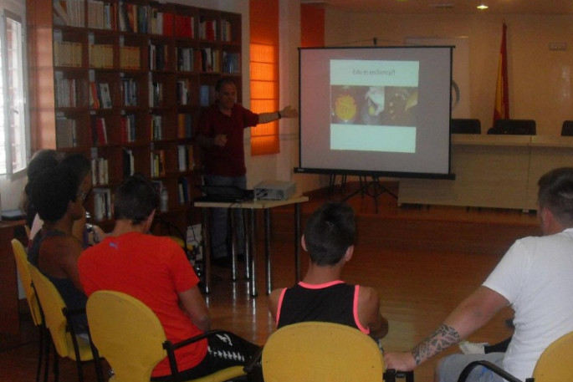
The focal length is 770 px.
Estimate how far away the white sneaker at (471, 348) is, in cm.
421.7
